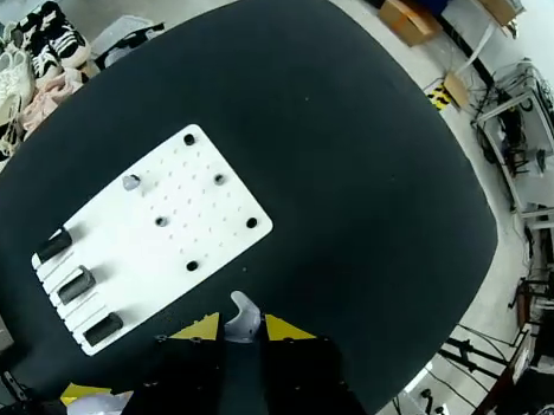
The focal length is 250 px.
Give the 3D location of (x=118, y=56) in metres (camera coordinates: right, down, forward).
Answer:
(-0.667, -0.697, 0.795)

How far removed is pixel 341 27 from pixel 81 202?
505 millimetres

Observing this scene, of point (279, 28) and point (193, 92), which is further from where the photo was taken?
point (279, 28)

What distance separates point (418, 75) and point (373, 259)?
5.411 feet

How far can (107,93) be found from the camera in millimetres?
268

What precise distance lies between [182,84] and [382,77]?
1.043 feet

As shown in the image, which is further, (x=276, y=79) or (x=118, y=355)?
(x=276, y=79)

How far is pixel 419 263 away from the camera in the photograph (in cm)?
32.5

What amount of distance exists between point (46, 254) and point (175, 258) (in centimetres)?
16.9

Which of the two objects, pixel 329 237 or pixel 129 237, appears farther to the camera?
pixel 329 237

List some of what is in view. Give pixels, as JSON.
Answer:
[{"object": "small white earbud", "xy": [240, 316]}]

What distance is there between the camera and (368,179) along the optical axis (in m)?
0.321

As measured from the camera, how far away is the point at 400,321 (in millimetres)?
309

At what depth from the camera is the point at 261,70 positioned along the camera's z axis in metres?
0.313

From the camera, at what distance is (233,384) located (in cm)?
25.3

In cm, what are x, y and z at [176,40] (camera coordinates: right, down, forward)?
(-14.2, -26.0, 29.8)

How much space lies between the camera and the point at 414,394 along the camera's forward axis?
1.075m

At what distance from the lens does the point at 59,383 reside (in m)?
0.192
